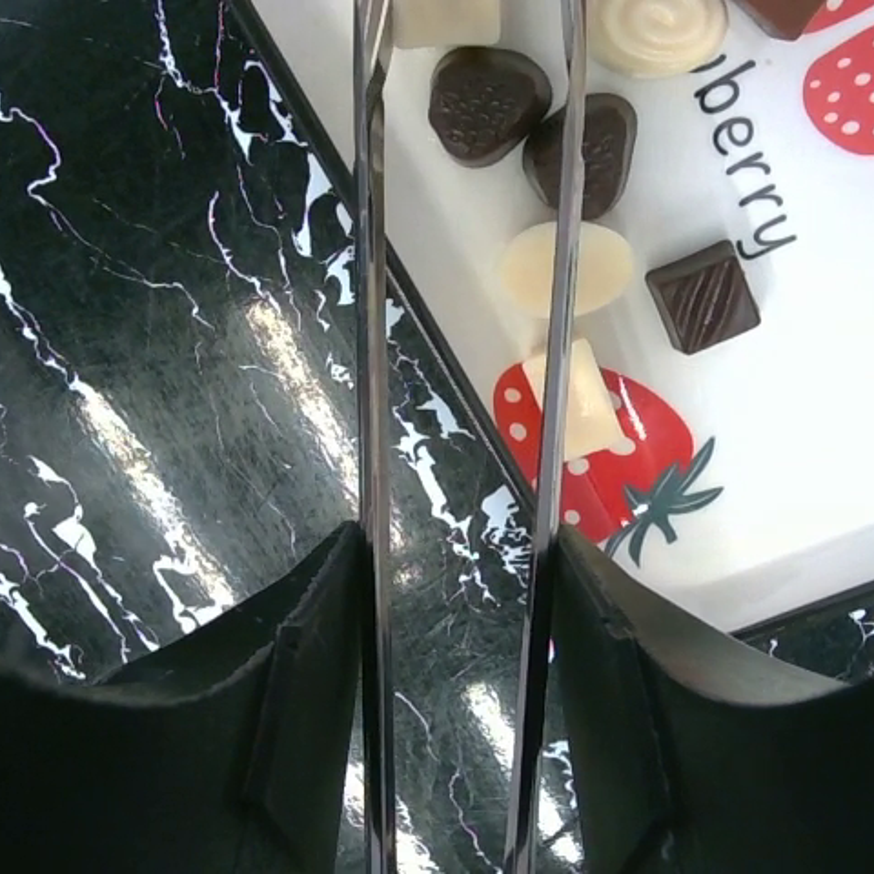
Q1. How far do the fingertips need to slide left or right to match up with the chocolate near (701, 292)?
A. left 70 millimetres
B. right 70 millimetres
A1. B. right 70 millimetres

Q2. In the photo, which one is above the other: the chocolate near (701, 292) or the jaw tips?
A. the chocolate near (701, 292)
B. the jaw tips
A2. A. the chocolate near (701, 292)

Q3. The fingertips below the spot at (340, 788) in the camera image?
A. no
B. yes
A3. A. no

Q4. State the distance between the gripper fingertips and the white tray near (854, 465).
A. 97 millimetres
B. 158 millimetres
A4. B. 158 millimetres

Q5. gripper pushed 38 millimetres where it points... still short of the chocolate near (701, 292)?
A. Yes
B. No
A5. A. Yes

